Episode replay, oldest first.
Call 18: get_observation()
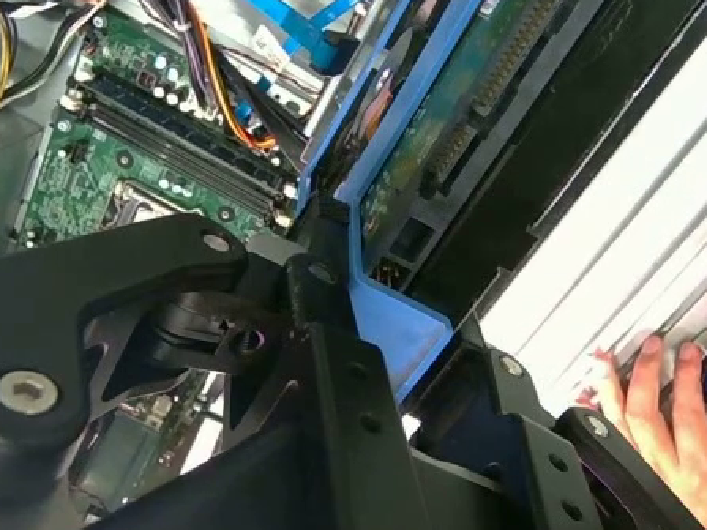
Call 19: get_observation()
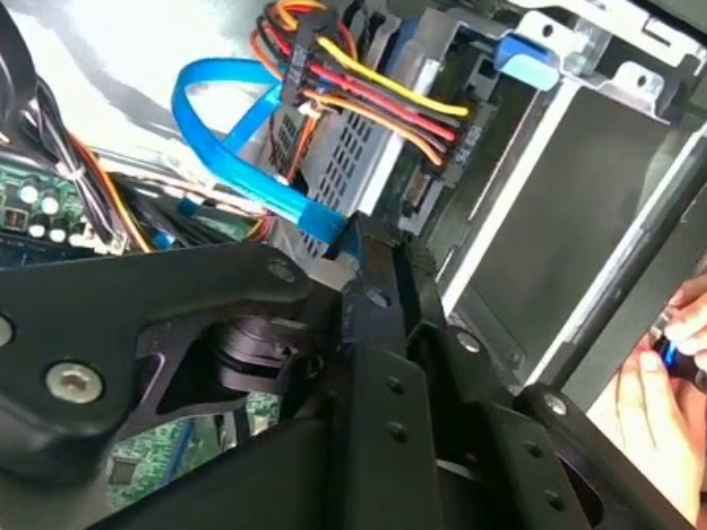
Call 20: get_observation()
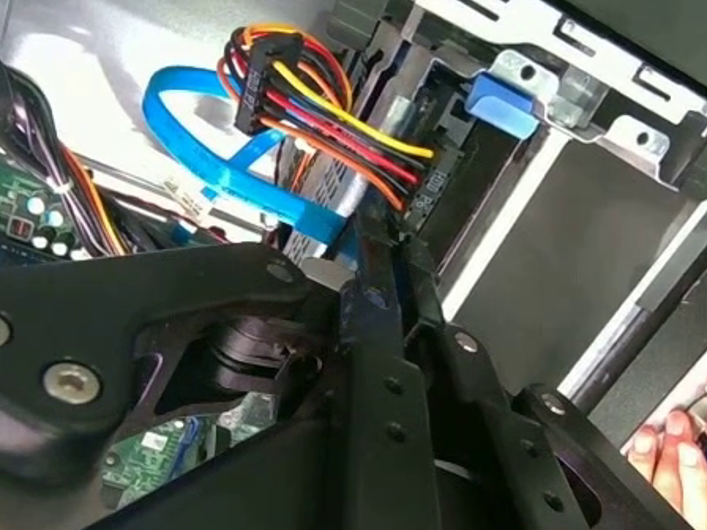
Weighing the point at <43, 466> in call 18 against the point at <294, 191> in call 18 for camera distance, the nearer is the point at <43, 466> in call 18.
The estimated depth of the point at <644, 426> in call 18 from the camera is 45.4 centimetres.
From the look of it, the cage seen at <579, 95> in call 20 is 15.5 centimetres from the camera.
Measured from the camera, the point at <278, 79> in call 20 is 15.3 centimetres away.
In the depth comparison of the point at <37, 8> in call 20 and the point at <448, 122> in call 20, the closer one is the point at <448, 122> in call 20.
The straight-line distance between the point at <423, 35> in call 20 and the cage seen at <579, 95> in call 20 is 4.4 centimetres.
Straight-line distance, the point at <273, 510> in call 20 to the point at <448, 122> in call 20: 11.2 centimetres.
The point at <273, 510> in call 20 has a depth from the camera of 7.3 centimetres.
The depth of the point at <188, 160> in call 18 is 40.8 centimetres.
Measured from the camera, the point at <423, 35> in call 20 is 16.9 centimetres away.
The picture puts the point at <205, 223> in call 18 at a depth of 11.7 centimetres.
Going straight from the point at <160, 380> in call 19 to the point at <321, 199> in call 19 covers 14.0 centimetres.
